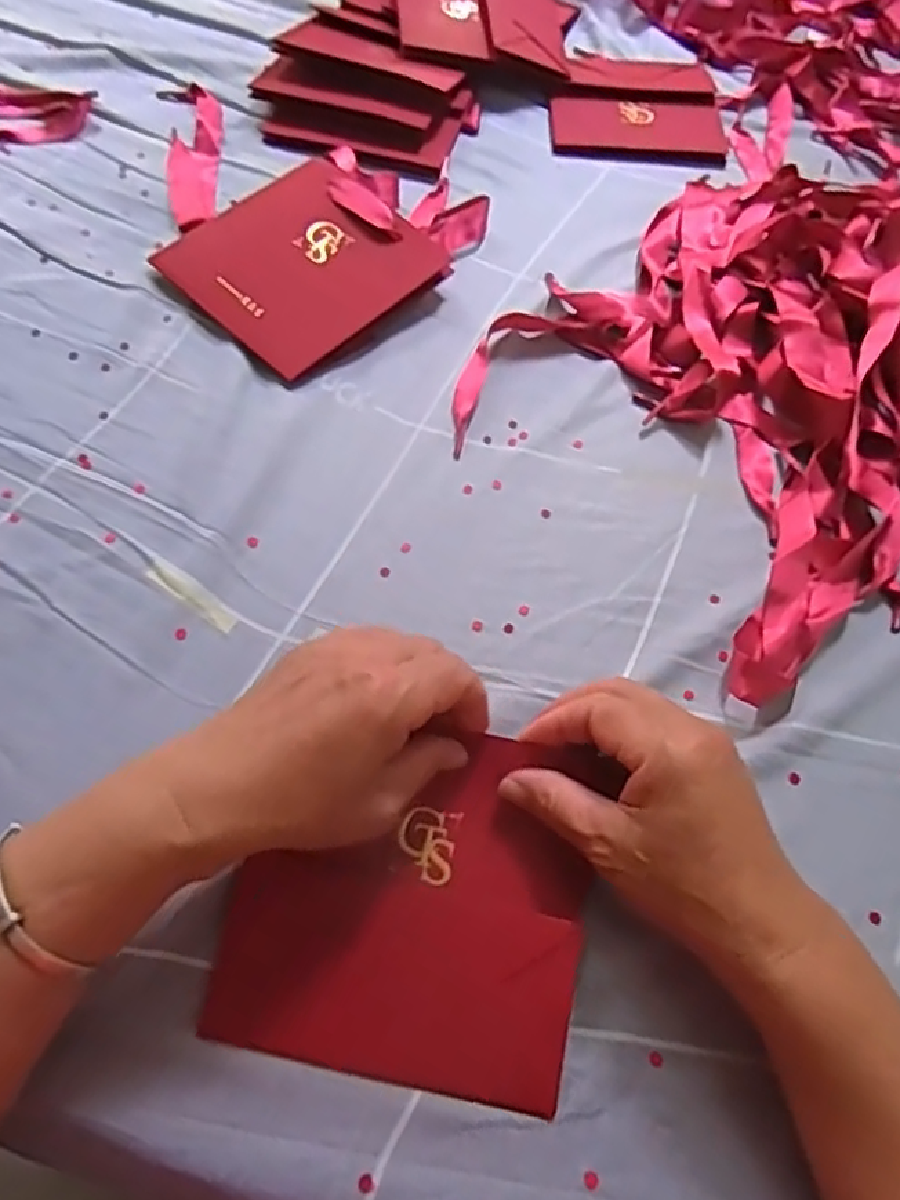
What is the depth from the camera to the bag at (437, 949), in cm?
32.9
